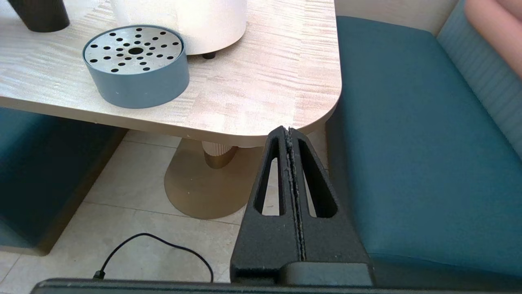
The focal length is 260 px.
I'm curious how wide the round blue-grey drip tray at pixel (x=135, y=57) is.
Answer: Something like 11.1 centimetres.
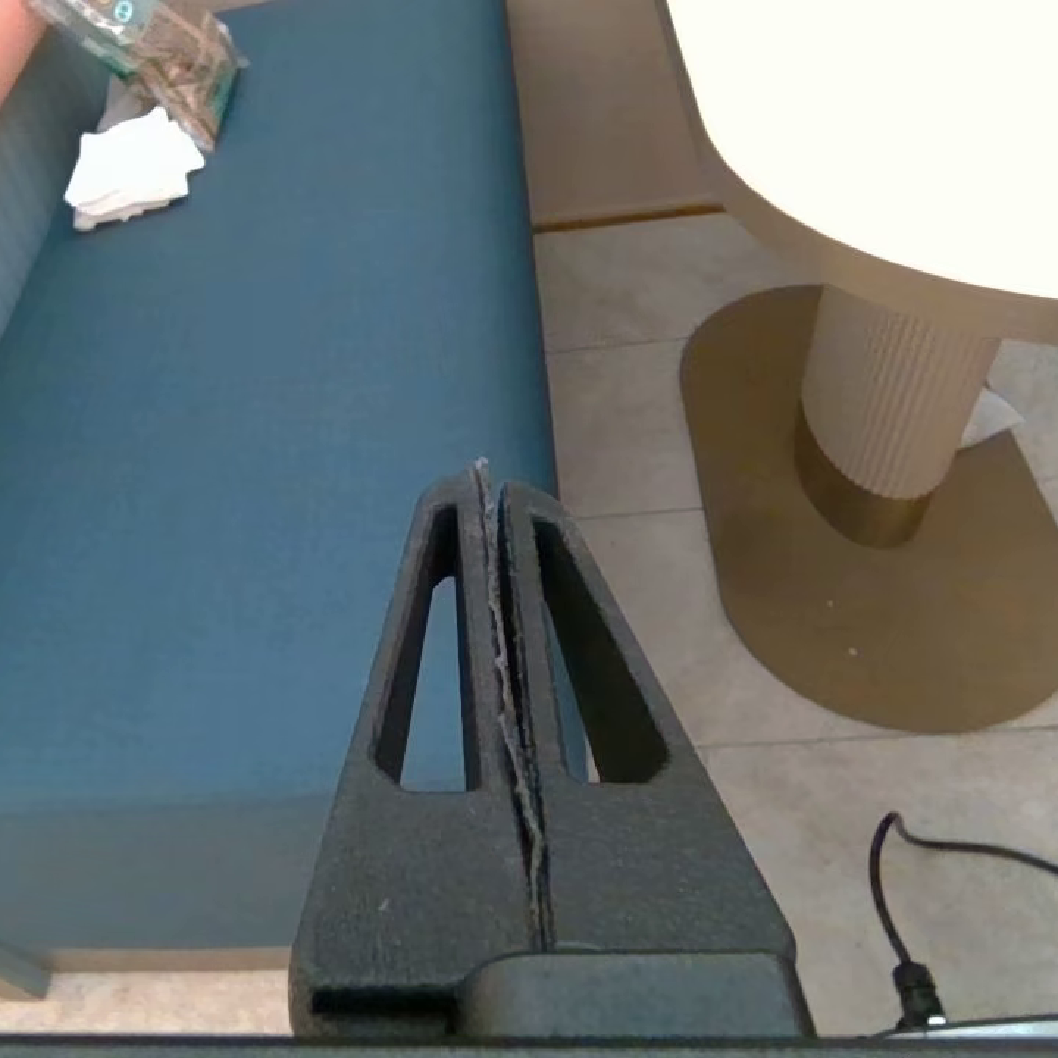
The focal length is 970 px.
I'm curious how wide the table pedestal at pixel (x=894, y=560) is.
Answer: Something like 41.2 centimetres.
